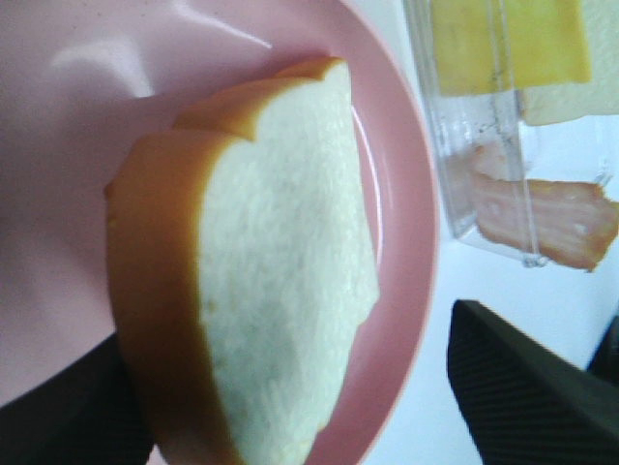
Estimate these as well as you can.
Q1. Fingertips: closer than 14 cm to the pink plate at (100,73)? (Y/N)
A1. Y

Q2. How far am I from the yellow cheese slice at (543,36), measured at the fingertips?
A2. 16.6 cm

